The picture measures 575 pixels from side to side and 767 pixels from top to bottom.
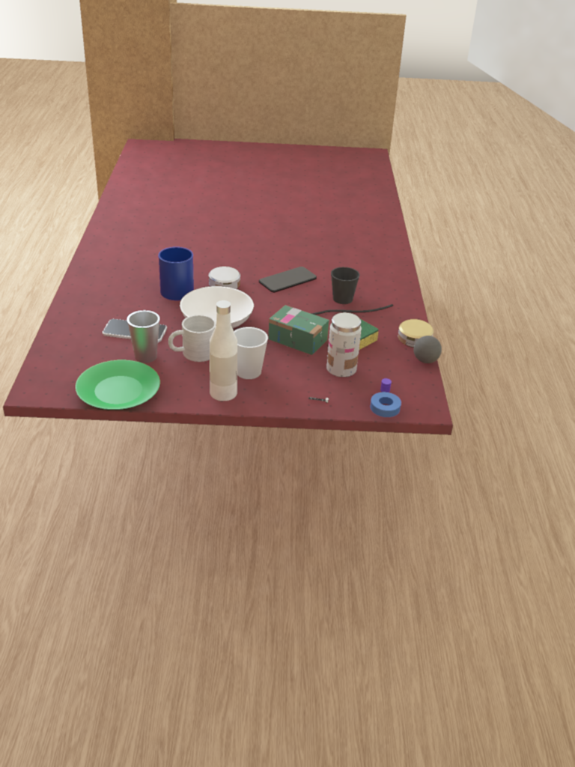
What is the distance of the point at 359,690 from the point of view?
1959 millimetres

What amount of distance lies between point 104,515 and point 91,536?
85 mm

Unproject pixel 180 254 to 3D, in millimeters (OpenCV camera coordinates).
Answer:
(-284, -341, 2195)

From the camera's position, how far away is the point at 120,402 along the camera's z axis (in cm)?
181.5

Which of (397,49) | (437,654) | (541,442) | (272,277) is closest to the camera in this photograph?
(437,654)

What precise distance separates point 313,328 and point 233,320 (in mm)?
233

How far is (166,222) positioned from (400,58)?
3.573ft

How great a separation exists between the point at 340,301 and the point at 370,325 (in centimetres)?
16.8

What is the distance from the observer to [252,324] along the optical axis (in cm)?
210.2

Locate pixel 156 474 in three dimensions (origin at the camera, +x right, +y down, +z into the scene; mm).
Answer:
(-399, 276, 2526)

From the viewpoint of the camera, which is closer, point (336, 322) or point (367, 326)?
point (336, 322)

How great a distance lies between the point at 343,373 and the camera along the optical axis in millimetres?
1922

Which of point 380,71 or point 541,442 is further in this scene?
point 380,71

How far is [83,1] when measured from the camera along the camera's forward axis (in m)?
2.826

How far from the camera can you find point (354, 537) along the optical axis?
7.722ft

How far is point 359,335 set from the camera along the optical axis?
187.9cm

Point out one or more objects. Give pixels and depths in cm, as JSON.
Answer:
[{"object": "can", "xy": [413, 331], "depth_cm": 204.6}, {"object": "bottle", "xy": [223, 356], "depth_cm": 177.2}]

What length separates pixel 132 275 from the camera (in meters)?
2.278
